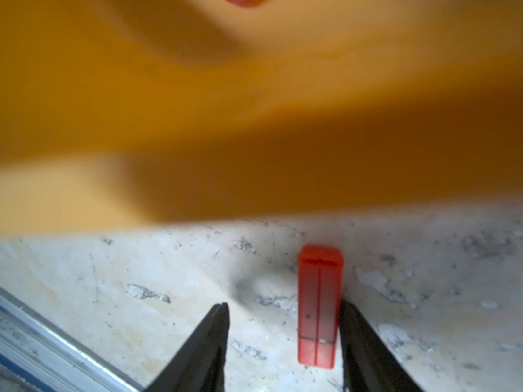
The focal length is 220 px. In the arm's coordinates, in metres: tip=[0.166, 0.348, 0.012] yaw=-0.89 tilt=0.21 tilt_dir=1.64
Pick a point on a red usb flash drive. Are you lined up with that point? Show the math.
Red usb flash drive: pixel (319, 305)
Spot straight below the gripper: (287, 310)
Offset right in the image ≈ 0.013 m
Offset up in the image ≈ 0.015 m
Image right, in the arm's axes = (cos(yaw), sin(yaw)) = (cos(-0.89), sin(-0.89)) = (0.629, -0.777)
Image up, in the arm's axes = (-sin(yaw), cos(yaw)) = (0.777, 0.629)
Move = offset right × image right + offset up × image up = 0.013 × (0.629, -0.777) + 0.015 × (0.777, 0.629) = (0.020, -0.001) m
Goal = tip + move = (0.166, 0.348) + (0.020, -0.001) = (0.186, 0.347) m
Distance to move = √(0.020² + (-0.001)²) = 0.02002 m
Lined up (within 0.02 m)? 0.02002 ≥ 0.02, so no
